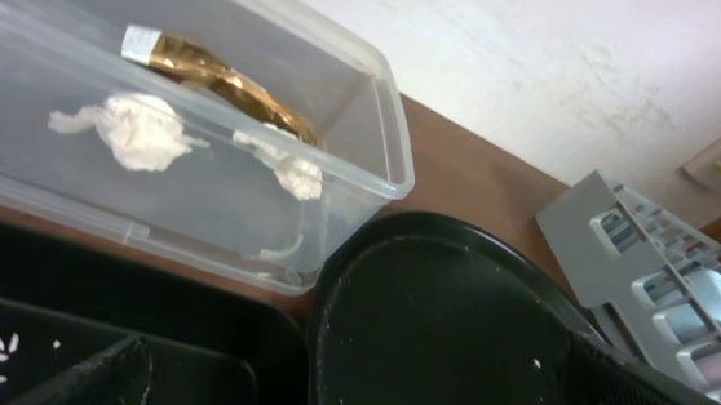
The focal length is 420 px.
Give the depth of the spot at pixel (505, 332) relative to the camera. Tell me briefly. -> Roughly 14.5 inches.
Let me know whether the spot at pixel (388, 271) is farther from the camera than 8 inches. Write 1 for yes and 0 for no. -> 1
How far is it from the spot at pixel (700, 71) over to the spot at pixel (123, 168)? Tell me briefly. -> Best guess: 32.3 inches.
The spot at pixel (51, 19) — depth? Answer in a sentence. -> Its depth is about 11.7 inches.
